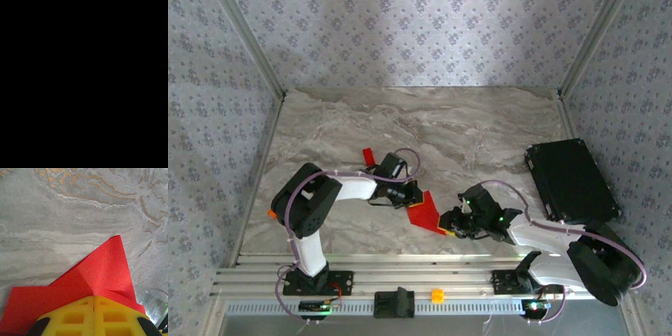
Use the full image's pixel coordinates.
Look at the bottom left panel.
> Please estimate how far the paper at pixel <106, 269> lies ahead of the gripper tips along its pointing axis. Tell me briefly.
The approach depth from the fingertips to the paper at pixel <106, 269> is about 0.9 cm.
